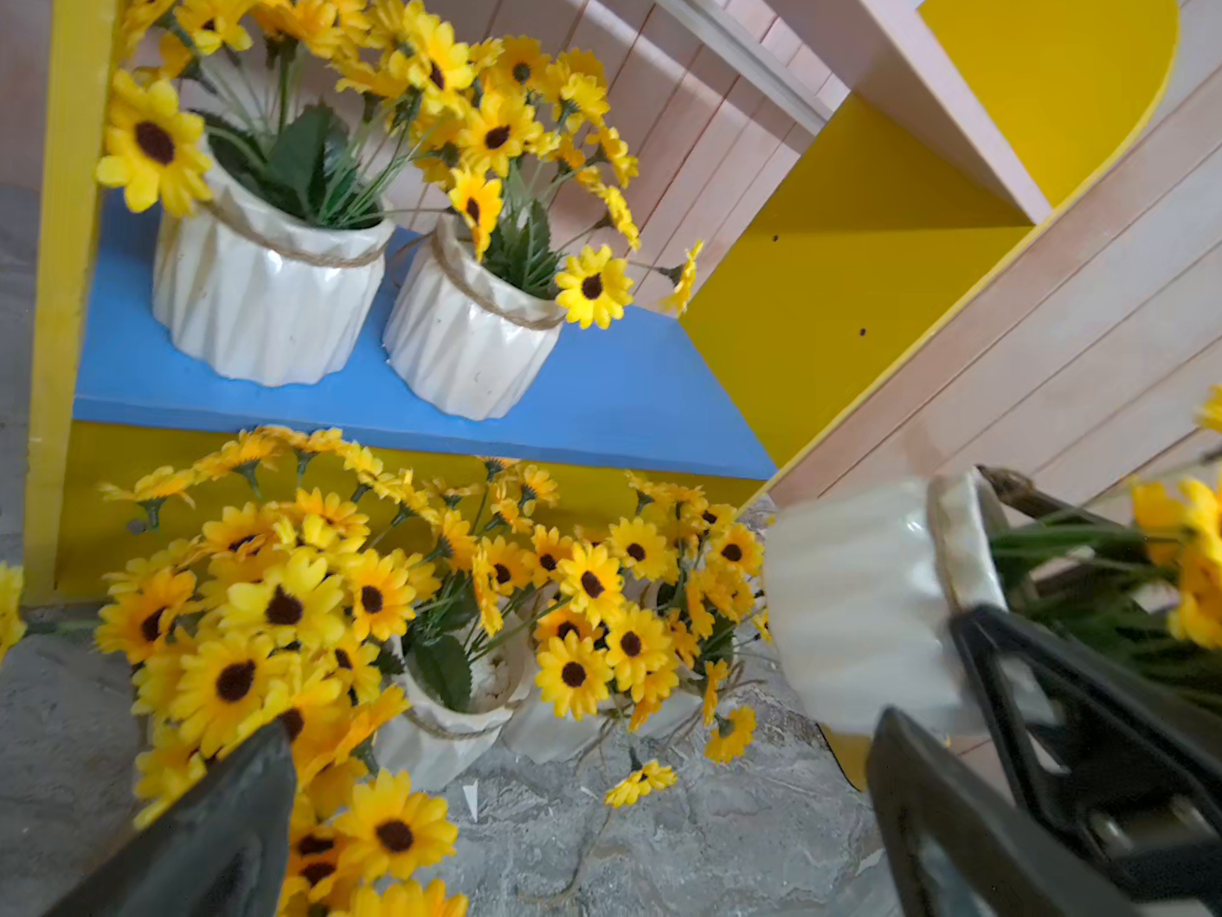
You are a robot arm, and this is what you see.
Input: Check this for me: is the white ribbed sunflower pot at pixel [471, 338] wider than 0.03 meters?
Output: Yep
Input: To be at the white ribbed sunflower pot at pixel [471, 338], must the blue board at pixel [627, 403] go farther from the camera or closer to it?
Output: Closer
